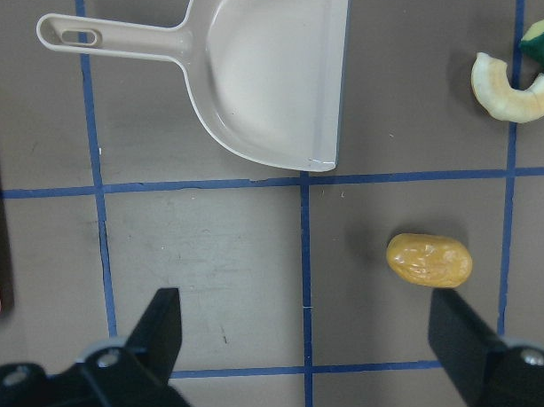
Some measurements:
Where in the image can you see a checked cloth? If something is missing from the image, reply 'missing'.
missing
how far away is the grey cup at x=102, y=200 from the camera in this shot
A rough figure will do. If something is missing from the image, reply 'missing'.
missing
